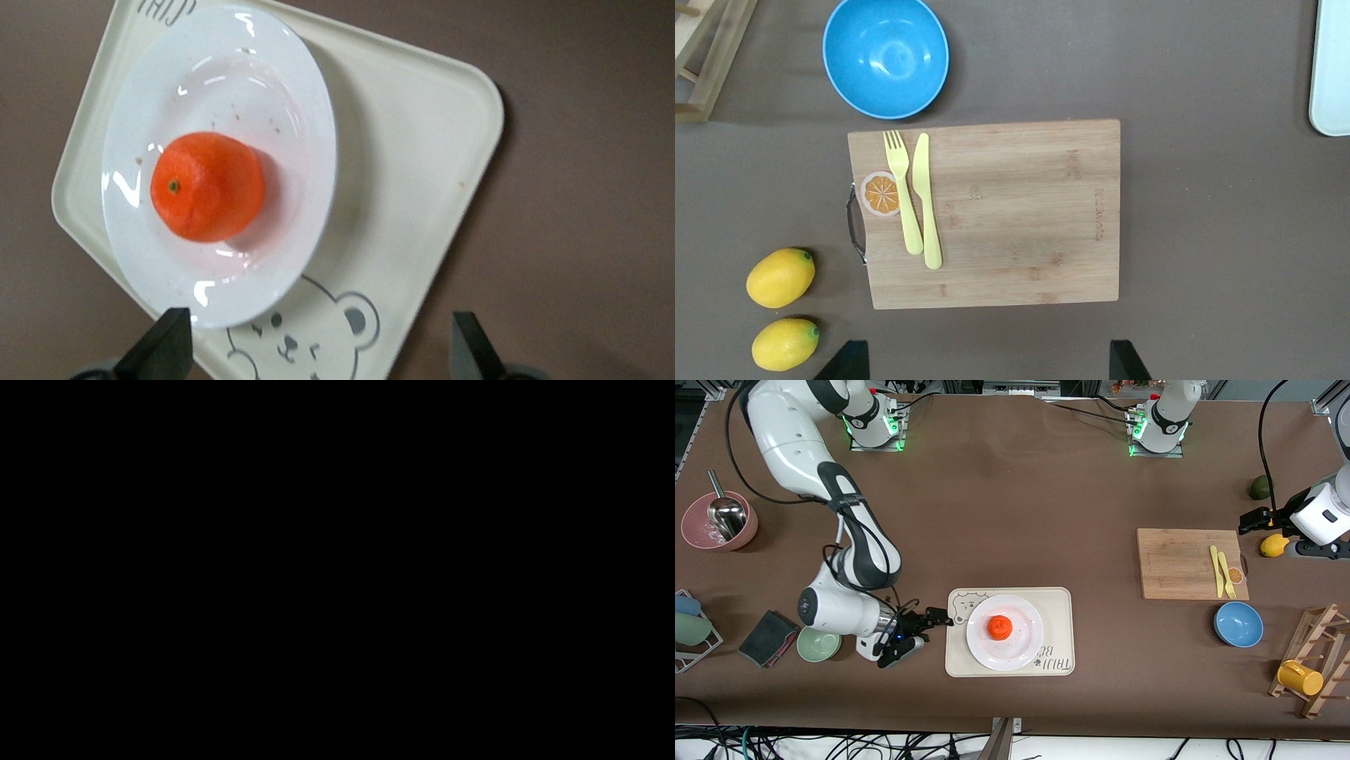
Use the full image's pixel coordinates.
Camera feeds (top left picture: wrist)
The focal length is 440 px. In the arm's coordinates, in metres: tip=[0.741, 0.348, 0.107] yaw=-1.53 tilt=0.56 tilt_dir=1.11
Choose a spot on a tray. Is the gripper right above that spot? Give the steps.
Tray: at (408, 147)
Where the gripper would land: (423, 284)
Offset right in the picture ≈ -0.007 m
Offset up in the picture ≈ 0.081 m
Picture right, in the arm's axes = (cos(yaw), sin(yaw)) = (cos(-1.53), sin(-1.53)) = (0.041, -0.999)
Picture up, in the arm's axes = (-sin(yaw), cos(yaw)) = (0.999, 0.041)
Move = offset right · picture right + offset up · picture up = -0.007 · (0.041, -0.999) + 0.081 · (0.999, 0.041) = (0.081, 0.010) m
Target = tip + move = (0.741, 0.348) + (0.081, 0.010) = (0.822, 0.358) m
Length of the move = √(0.081² + 0.010²) = 0.082 m
Lined up (within 0.02 m)? 0.082 ≥ 0.02, so no
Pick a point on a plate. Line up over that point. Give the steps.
Plate: at (261, 78)
Where the gripper would land: (423, 284)
Offset right in the picture ≈ -0.125 m
Offset up in the picture ≈ 0.146 m
Picture right, in the arm's axes = (cos(yaw), sin(yaw)) = (cos(-1.53), sin(-1.53)) = (0.041, -0.999)
Picture up, in the arm's axes = (-sin(yaw), cos(yaw)) = (0.999, 0.041)
Move = offset right · picture right + offset up · picture up = -0.125 · (0.041, -0.999) + 0.146 · (0.999, 0.041) = (0.141, 0.131) m
Target = tip + move = (0.741, 0.348) + (0.141, 0.131) = (0.882, 0.479) m
Length of the move = √(0.141² + 0.131²) = 0.192 m
Lined up before the move (within 0.02 m)? 0.192 ≥ 0.02, so no
